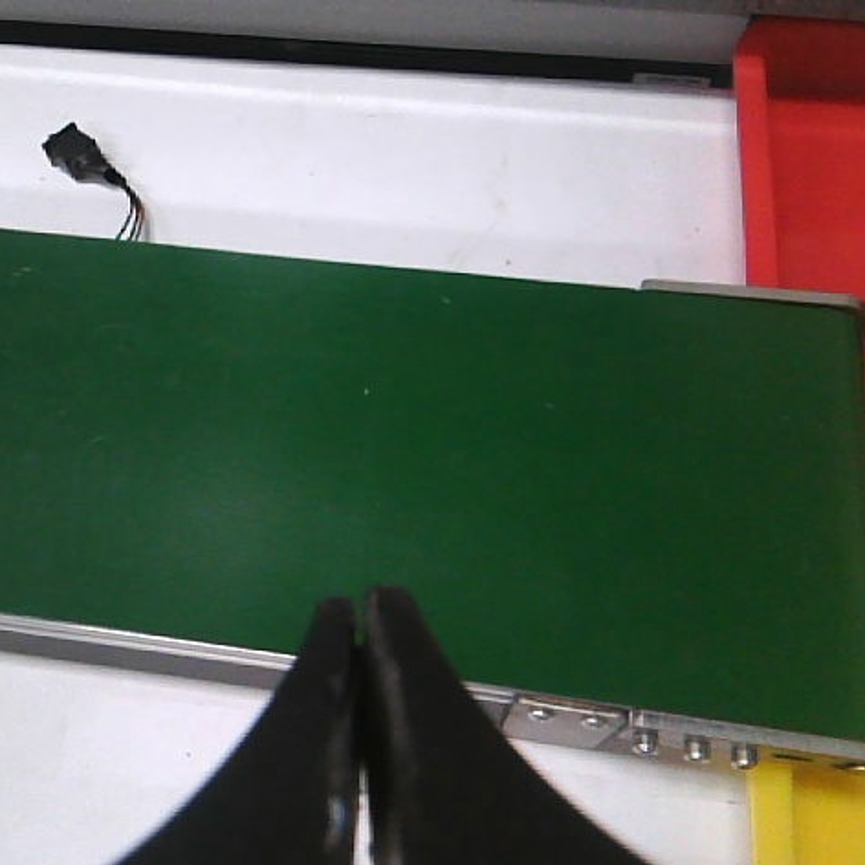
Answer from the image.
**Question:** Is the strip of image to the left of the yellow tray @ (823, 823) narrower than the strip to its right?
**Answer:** No

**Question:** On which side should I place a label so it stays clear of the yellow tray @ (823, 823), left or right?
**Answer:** Left

